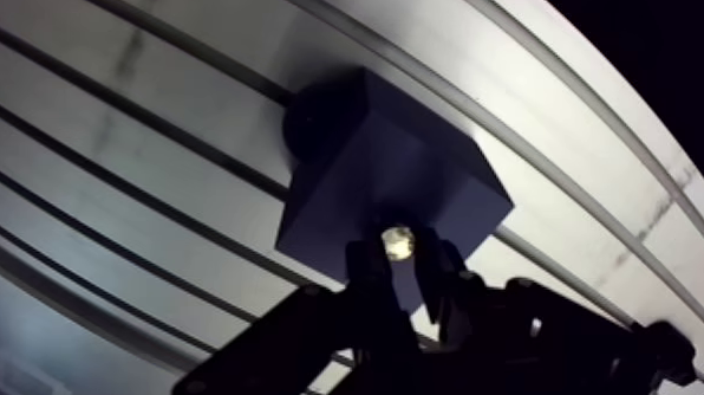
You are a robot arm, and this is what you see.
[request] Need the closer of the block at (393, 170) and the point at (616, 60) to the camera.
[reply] the block at (393, 170)
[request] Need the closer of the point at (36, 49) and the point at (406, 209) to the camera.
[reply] the point at (406, 209)
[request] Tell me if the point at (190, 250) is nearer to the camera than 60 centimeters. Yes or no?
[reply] yes
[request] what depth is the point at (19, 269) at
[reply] around 28.3 centimeters
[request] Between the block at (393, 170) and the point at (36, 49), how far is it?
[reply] around 22.7 centimeters
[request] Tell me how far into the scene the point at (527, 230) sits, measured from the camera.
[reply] around 27.4 centimeters
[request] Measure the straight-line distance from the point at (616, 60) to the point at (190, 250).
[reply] around 28.7 centimeters
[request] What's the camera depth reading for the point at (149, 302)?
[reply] around 29.9 centimeters
